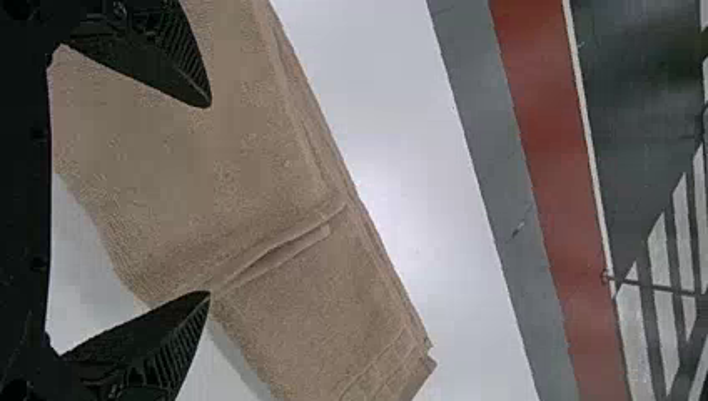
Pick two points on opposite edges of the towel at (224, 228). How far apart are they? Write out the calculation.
Physical span ≈ 20.1 cm
Edge pixels: (120, 278), (346, 171)
Span in pixels = √((346 - 120)² + (278 - 171)²) = 250 px
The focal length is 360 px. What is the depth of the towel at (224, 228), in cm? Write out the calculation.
Depth = focal length × physical span / span in pixels = 360 × 20.1 / 250 = 28.9 cm
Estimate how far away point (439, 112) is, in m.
0.43
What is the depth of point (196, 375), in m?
0.28
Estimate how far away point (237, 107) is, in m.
0.28
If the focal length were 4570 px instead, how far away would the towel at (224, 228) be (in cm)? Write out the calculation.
Depth = focal length × physical span / span in pixels = 4570 × 20.1 / 250 = 367.4 cm
